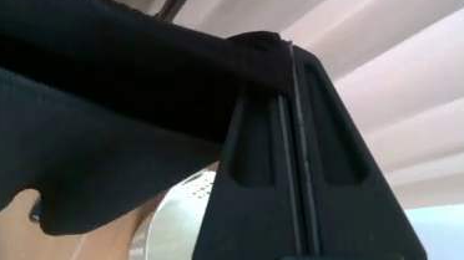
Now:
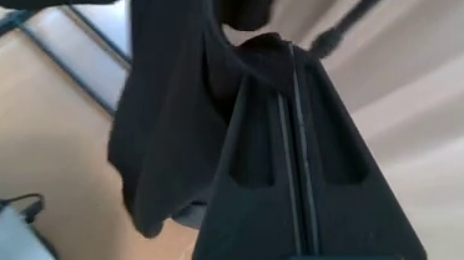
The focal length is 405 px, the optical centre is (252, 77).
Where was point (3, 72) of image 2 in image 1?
out of view
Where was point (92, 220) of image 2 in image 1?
out of view
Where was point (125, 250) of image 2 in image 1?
out of view
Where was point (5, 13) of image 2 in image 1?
out of view
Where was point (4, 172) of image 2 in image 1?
out of view
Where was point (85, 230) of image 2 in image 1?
out of view
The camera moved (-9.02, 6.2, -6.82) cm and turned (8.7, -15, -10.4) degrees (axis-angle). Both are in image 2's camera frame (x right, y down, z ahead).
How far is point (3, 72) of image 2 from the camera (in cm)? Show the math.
Same point in image 1: out of view, so can't triangulate
Estimated depth ≈ 122.4 cm
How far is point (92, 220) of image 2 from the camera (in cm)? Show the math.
Same point in image 1: out of view, so can't triangulate
Estimated depth ≈ 114.8 cm
